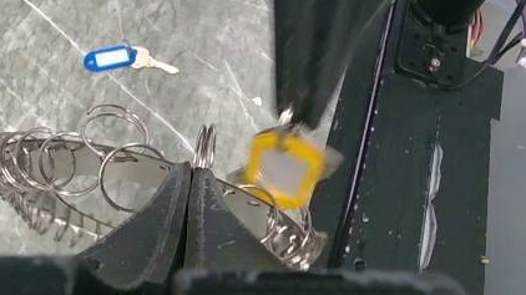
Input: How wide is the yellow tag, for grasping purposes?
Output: Approximately 2.2 cm.
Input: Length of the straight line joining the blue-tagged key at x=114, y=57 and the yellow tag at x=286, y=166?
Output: Roughly 34.4 cm in a straight line.
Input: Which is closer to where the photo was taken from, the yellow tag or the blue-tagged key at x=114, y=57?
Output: Should be the yellow tag.
